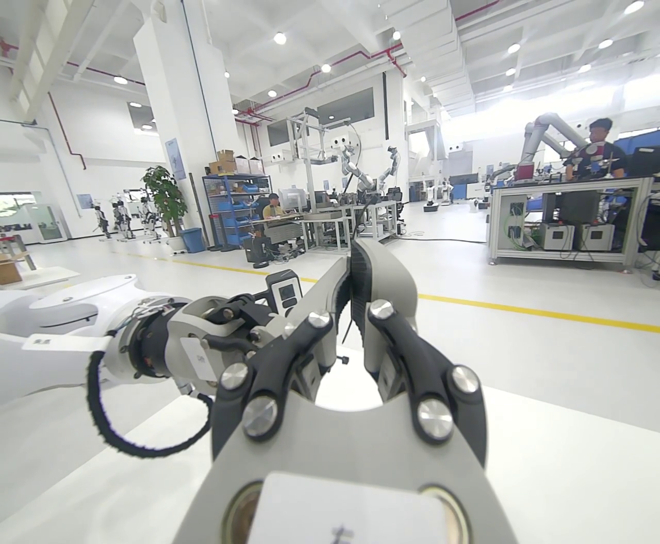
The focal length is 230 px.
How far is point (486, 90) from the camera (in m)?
6.005
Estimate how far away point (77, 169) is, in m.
5.500
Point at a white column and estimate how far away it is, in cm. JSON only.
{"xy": [186, 84], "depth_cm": 377.0}
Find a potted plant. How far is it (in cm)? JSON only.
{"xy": [159, 182], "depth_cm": 408.8}
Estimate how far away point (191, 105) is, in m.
3.844
